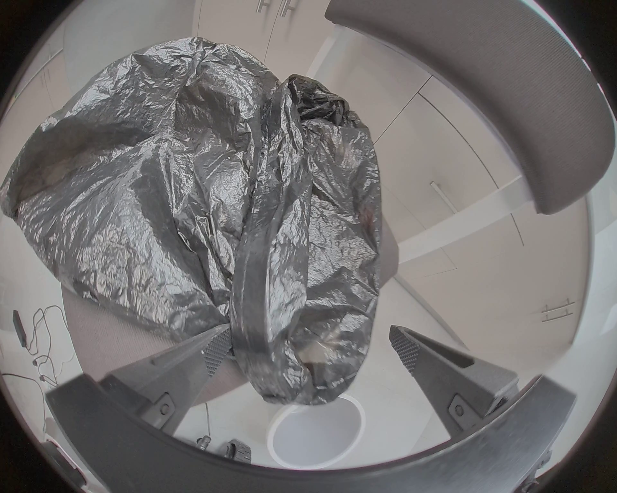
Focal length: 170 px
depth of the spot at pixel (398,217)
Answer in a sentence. Along the camera's viewing axis, the spot at pixel (398,217) is 44.7 cm out.
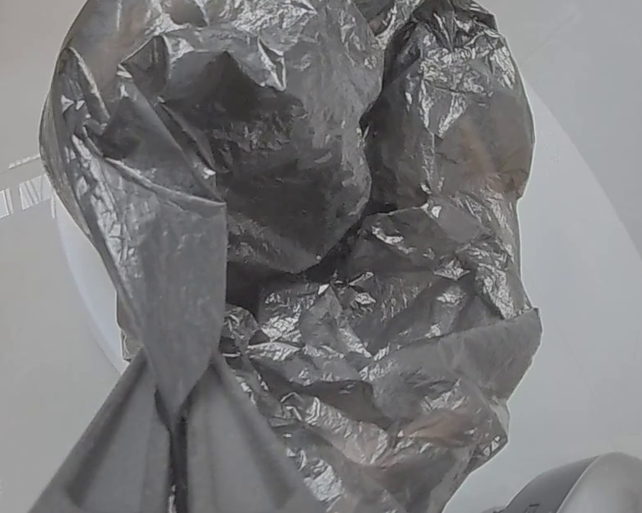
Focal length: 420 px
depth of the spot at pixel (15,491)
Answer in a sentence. Along the camera's viewing axis, the spot at pixel (15,491) is 25.8 cm out.
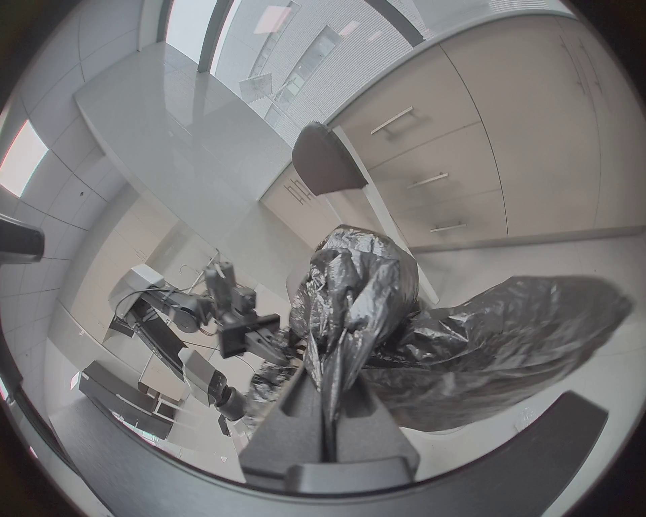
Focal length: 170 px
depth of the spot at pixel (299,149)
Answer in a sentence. Along the camera's viewing axis, the spot at pixel (299,149) is 47.9 cm out.
